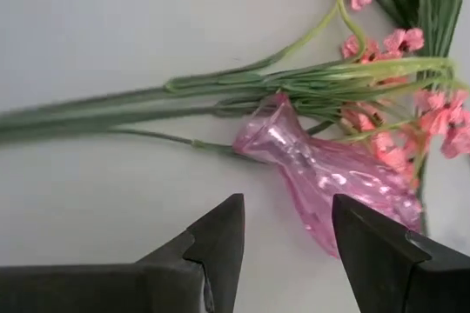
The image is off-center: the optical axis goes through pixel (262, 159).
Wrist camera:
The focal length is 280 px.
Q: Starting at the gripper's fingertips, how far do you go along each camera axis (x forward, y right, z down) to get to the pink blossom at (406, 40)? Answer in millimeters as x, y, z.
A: (93, 93, -105)
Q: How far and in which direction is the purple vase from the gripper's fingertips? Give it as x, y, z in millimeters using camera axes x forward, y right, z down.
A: (23, 20, -15)
